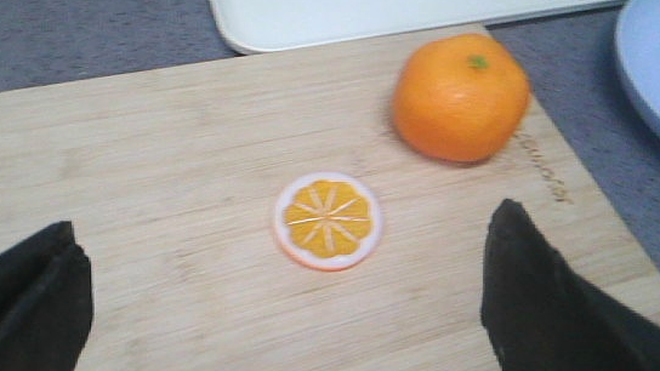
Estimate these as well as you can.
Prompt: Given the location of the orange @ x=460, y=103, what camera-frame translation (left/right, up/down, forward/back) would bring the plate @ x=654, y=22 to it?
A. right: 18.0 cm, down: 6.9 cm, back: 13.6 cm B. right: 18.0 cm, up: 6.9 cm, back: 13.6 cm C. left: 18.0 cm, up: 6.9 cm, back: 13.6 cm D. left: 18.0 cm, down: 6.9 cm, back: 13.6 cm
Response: D.

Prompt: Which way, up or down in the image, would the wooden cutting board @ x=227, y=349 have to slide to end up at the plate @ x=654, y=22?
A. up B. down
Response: A.

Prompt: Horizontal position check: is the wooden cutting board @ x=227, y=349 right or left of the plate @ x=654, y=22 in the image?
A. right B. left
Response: B.

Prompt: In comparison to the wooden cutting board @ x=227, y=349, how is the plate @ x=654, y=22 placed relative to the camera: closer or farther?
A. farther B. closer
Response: A.

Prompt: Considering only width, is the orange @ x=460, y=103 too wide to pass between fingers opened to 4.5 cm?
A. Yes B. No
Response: A.

